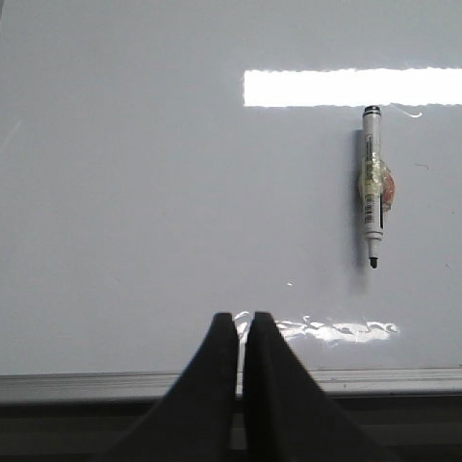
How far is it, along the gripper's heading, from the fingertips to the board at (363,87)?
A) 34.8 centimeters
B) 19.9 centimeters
A

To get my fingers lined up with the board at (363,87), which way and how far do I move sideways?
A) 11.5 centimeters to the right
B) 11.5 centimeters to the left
A

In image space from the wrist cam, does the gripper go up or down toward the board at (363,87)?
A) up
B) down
A

